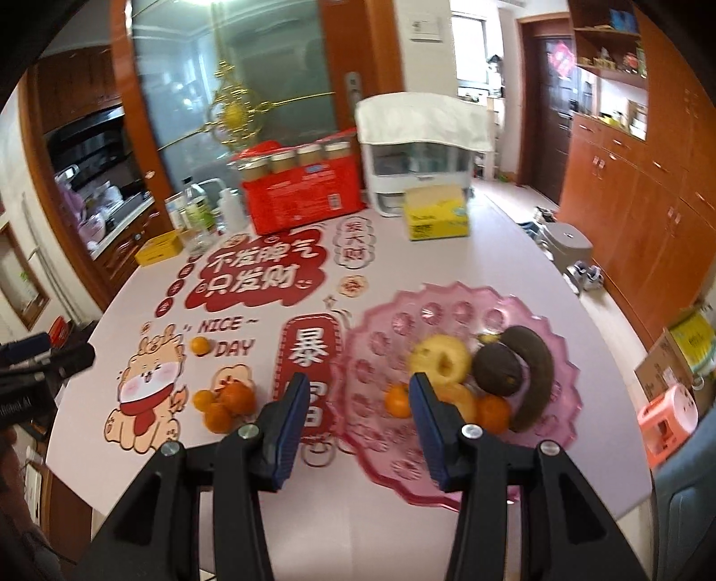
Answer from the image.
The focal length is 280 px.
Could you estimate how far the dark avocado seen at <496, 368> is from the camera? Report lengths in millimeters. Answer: About 258 millimeters.
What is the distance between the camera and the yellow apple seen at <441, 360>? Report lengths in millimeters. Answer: About 283 millimeters.
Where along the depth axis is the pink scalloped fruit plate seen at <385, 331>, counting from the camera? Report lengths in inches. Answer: About 13.1 inches.
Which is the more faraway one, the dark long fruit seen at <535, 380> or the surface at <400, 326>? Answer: The surface at <400, 326>.
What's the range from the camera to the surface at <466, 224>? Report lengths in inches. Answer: About 20.6 inches.
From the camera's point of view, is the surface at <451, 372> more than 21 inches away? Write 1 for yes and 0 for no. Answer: 0
